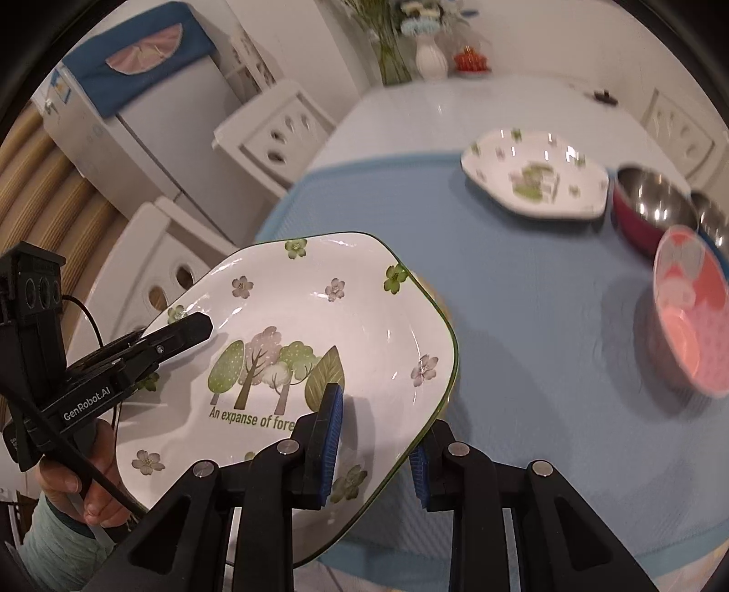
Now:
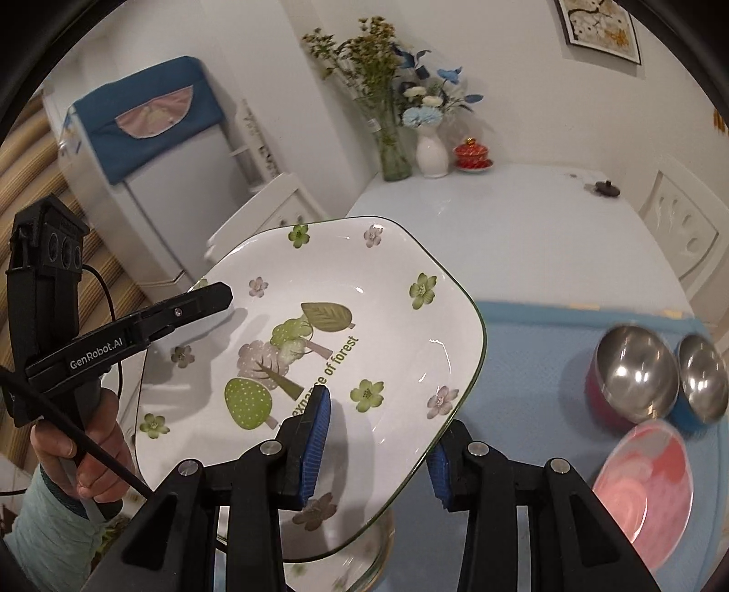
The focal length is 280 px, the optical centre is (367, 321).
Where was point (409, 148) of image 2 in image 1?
[408, 58]
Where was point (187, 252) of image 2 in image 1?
[184, 173]
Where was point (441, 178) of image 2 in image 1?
[440, 82]
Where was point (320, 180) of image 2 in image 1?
[319, 88]
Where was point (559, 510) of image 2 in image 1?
on the gripper
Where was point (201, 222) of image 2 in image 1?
[197, 144]
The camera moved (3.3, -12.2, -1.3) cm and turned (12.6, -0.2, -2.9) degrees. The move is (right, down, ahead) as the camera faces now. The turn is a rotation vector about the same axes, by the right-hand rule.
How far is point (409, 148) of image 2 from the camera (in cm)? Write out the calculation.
Same point in image 1: (408, 58)
Lens distortion: too large to triangulate
Estimated depth ≈ 69.1 cm
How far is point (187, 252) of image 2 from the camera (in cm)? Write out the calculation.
Same point in image 1: (184, 173)
Lens distortion: too large to triangulate
Estimated depth ≈ 78.3 cm
